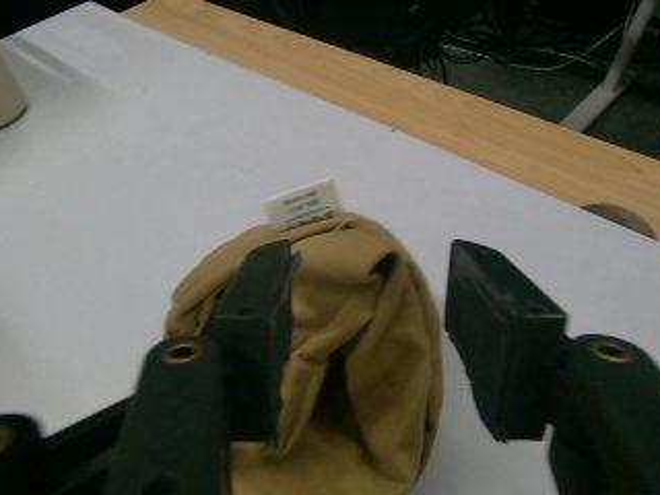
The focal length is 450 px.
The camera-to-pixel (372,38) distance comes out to 160cm.
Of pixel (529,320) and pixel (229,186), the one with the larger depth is pixel (229,186).
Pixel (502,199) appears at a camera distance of 27cm.
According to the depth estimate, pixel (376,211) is 27cm from the camera.
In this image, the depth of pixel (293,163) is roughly 30cm.
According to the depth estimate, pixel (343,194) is 28cm from the camera.
